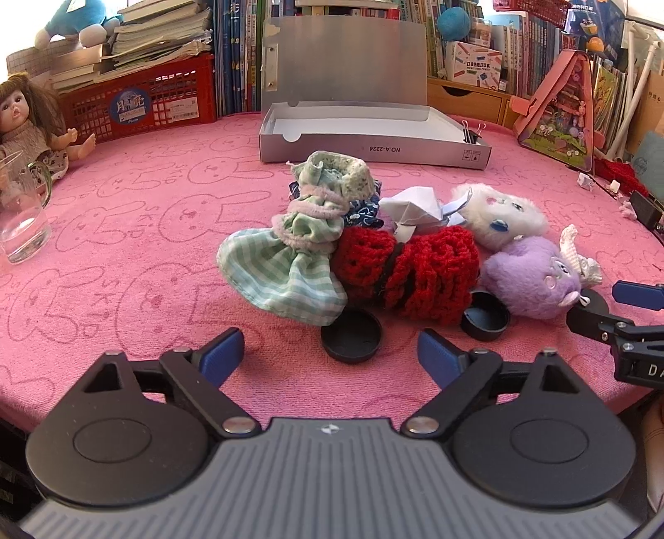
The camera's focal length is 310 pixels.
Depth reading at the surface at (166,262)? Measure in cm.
20.9
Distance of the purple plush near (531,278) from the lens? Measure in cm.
16.1
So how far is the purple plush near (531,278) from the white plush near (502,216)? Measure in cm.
6.6
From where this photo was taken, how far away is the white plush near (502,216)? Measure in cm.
20.9
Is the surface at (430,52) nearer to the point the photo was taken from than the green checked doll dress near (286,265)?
No
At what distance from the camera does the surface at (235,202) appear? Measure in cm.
27.7
